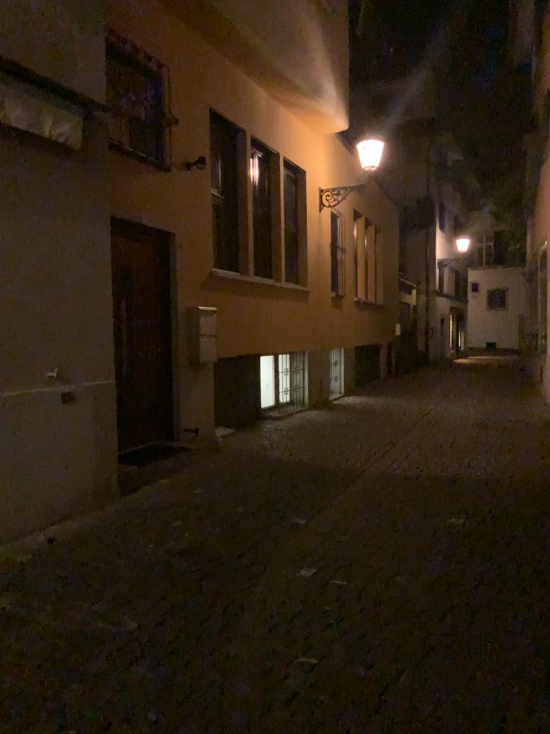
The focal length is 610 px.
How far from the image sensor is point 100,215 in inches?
189

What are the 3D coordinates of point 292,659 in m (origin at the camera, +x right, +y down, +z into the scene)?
(0.08, 1.33, 2.69)

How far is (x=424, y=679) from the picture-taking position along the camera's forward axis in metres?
2.52

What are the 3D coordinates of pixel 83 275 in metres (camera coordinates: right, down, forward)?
(-1.46, -0.64, 4.64)

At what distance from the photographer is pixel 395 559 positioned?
12.3 ft

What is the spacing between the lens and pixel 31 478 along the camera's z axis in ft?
13.7

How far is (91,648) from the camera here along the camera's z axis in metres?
2.77

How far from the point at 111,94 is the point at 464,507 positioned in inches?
169

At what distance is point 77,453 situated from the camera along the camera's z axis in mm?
4590

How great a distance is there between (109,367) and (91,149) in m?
1.70

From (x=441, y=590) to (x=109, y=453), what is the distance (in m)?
2.85

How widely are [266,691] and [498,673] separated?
98 cm

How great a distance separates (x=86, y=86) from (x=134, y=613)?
371 centimetres

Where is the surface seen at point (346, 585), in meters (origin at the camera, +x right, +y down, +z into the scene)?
(0.41, 1.27, 3.43)

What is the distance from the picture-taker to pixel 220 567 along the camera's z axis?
368 cm

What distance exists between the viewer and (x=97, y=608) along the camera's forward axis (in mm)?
3125

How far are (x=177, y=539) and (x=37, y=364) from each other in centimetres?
155

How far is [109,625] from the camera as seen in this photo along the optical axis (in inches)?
117
